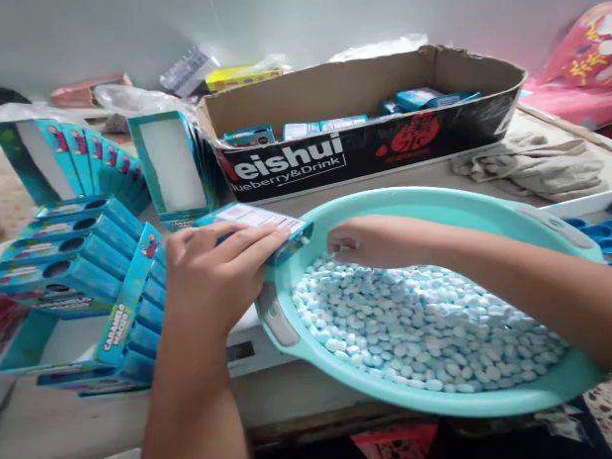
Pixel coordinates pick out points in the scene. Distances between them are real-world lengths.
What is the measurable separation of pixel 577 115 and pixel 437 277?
1225mm

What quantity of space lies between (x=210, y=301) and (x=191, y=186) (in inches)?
14.42

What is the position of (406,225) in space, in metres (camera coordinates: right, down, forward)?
(0.090, -0.004, 0.284)

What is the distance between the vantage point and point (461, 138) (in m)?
0.562

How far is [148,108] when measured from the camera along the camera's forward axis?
825 mm

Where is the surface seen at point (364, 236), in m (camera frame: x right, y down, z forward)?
(0.056, 0.009, 0.304)

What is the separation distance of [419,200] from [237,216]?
0.222 m

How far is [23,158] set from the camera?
0.492 m

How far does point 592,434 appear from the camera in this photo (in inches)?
14.96

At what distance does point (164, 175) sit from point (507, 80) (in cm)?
60.8

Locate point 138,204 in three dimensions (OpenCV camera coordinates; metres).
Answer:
(-0.328, -0.065, 0.614)

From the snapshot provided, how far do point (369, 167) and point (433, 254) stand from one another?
32.1 cm

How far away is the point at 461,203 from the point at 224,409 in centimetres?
36.3

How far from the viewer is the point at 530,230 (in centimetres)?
34.2

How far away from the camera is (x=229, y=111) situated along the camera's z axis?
2.286 feet

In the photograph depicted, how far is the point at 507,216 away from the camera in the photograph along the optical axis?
13.96 inches

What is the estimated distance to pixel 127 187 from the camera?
583 millimetres

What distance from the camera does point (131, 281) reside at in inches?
12.88
